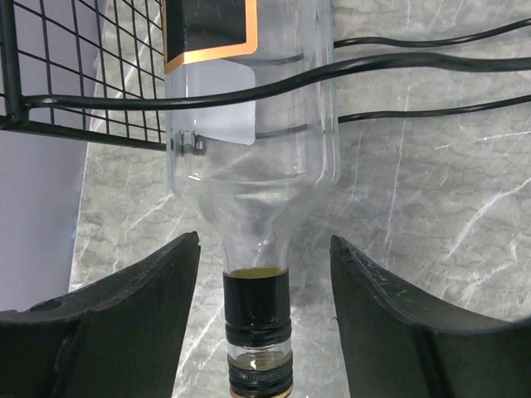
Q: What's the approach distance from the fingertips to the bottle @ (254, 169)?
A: 1.3 centimetres
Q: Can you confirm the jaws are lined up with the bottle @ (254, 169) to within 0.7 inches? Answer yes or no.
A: no
